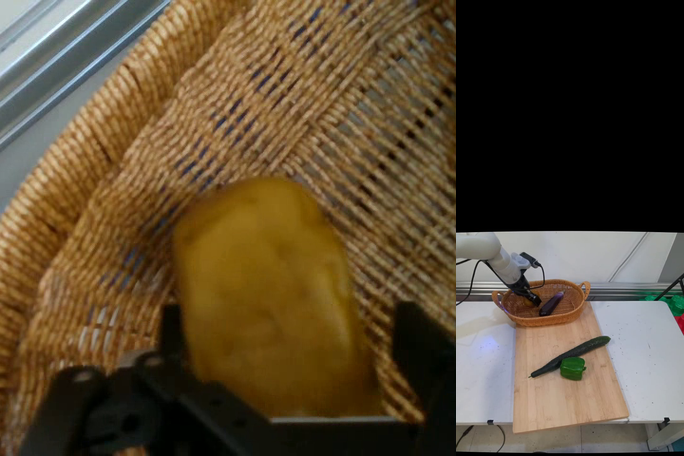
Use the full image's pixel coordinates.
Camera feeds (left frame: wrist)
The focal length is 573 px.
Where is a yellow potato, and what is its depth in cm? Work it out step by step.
Pixel: (271, 295)
Opposite edges: (182, 328), (352, 288)
Span in the image = √((352 − 182)² + (328 − 288)²) = 175 px
Physical span ≈ 4.9 cm
Depth = focal length × physical span ÷ span in the image = 573 × 4.9 ÷ 175 = 16.0 cm
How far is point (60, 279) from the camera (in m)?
0.183
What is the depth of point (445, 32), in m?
0.214
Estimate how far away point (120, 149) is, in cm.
17.8
